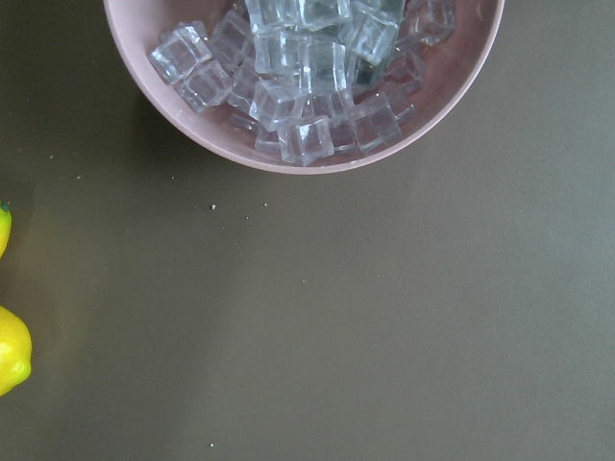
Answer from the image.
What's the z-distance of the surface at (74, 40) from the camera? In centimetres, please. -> Somewhere near 31.3 cm.
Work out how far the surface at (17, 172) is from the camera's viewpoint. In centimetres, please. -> That's 31.8 cm.
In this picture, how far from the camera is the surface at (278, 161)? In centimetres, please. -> It's 24.3 cm away.
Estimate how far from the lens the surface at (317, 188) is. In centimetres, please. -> Its depth is about 32.0 cm.
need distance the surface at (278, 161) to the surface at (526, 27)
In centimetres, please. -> About 21.2 cm, straight-line.
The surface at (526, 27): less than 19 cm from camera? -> no
